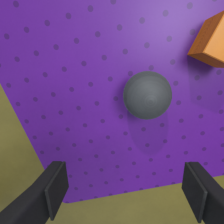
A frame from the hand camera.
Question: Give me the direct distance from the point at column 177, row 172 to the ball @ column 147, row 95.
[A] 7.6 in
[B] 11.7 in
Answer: A

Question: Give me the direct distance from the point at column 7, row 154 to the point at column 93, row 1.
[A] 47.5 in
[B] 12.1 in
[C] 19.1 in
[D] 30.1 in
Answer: B

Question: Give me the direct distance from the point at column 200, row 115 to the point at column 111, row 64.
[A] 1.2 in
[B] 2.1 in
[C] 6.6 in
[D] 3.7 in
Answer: C

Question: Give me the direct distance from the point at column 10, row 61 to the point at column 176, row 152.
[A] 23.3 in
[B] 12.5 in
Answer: B

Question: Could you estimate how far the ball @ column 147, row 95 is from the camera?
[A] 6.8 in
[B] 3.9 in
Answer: A

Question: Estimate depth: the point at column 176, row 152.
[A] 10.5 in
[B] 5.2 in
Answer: A

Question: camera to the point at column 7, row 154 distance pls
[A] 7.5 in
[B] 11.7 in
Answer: B

